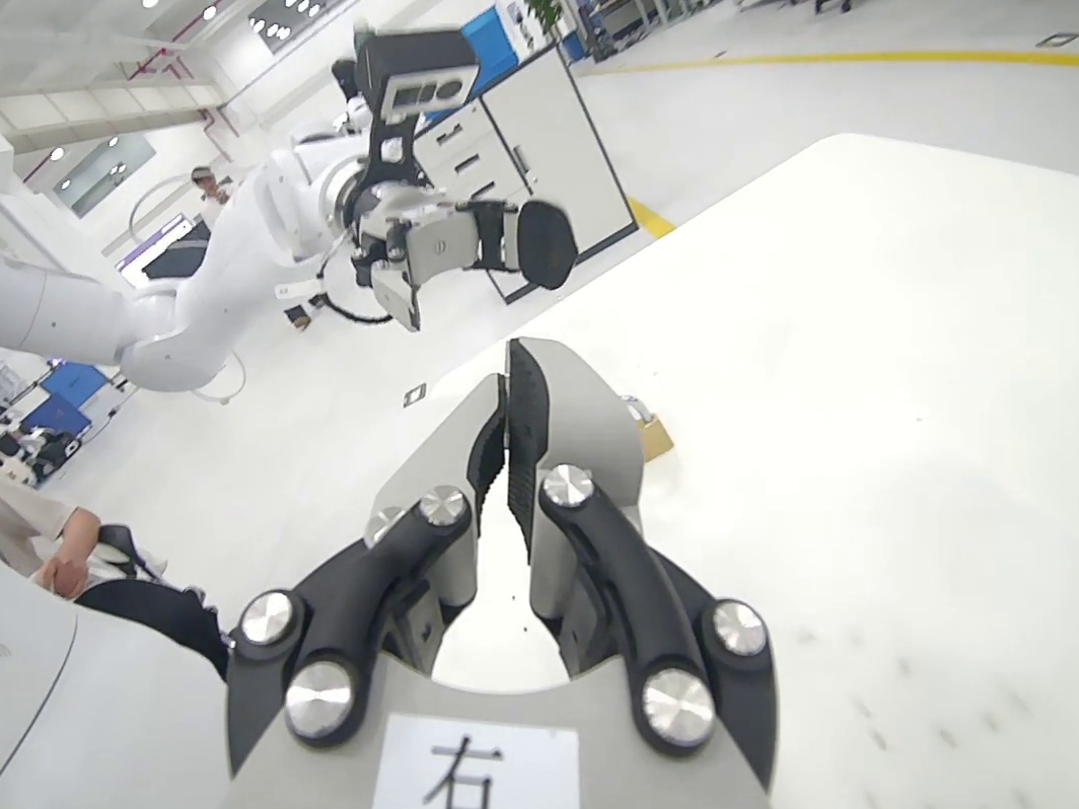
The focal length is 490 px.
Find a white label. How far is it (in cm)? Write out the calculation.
Location: (454, 781)
Opposite edges: (378, 775), (580, 793)
Apparent size = sqrt((580 - 378)**2 + (793 - 775)**2) = 203 px
Real size ~ 2.2 cm
Distance from the camera = focal length * real size / apparent size = 490 * 2.2 / 203 = 5.3 cm
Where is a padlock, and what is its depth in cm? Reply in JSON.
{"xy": [657, 442], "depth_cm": 36.0}
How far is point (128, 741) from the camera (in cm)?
30.0
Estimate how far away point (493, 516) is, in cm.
42.0
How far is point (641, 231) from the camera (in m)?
2.399
